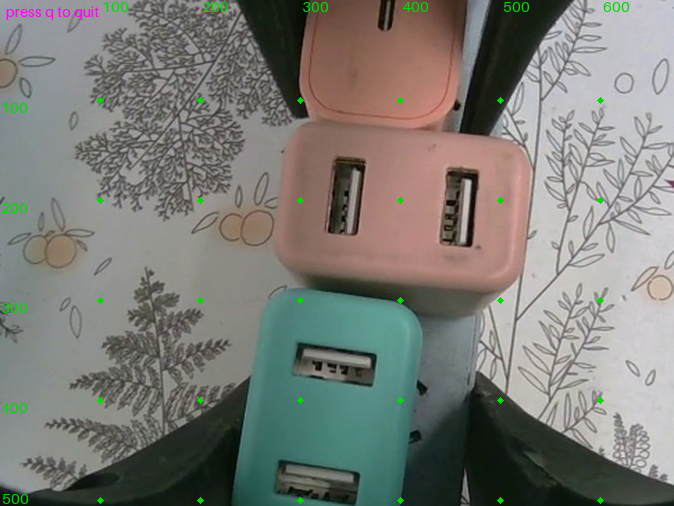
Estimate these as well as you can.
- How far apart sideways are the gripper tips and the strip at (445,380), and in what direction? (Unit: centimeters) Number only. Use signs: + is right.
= 1.6
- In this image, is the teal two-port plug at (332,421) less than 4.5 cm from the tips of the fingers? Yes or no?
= no
